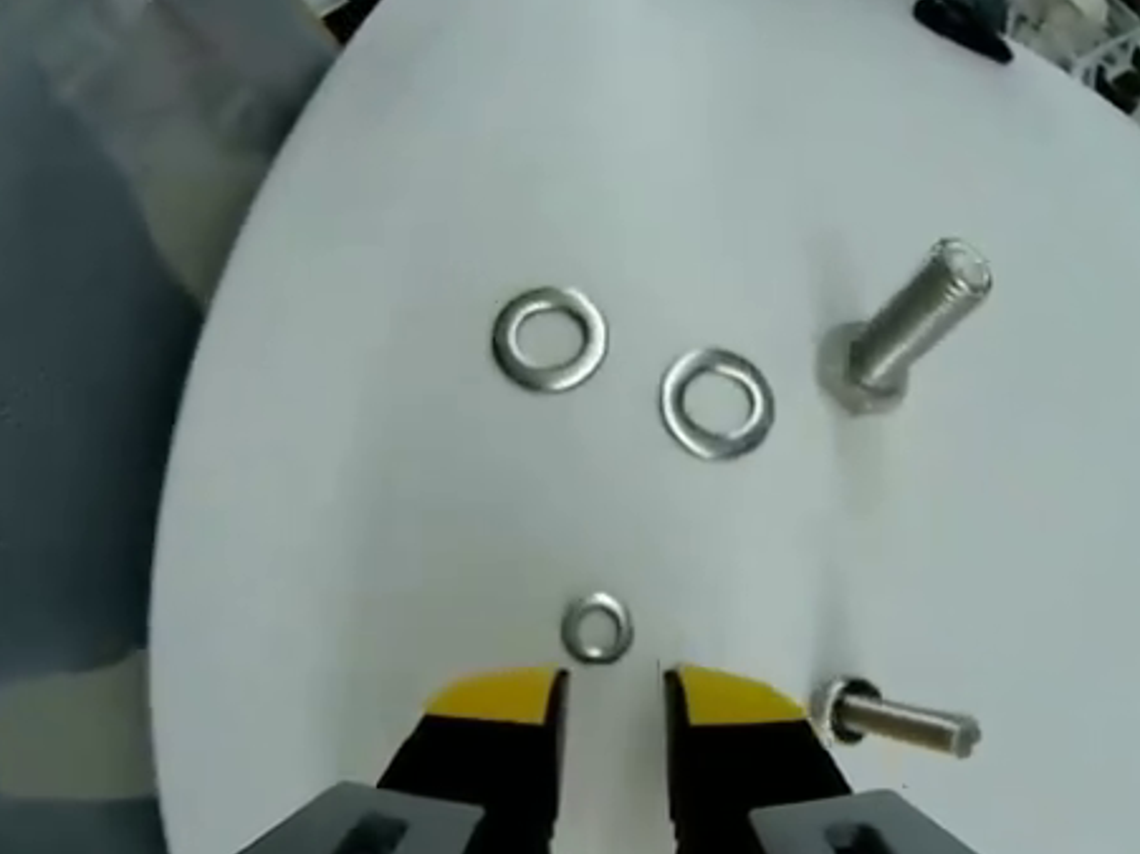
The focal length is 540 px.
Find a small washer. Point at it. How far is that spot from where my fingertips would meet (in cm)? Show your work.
Where the fingertips would meet: at (612, 680), depth: about 12.5 cm
Small washer: at (600, 627), depth: about 13.8 cm
Forward = object depth - fingertip depth = 13.8 - 12.5 = 1.3 cm
Right of the fingertips: about -0.3 cm
Down from the fingertips: about -1.0 cm
Straight-line distance = sqrt(forward^2 + right^2 + down^2) = sqrt(1.3^2 + (-0.3)^2 + (-1.0)^2) = 1.7 cm
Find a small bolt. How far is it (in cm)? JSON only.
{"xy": [898, 723], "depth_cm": 9.4}
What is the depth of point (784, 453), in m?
0.157
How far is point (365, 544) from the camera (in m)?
0.142
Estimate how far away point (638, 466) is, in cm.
15.3
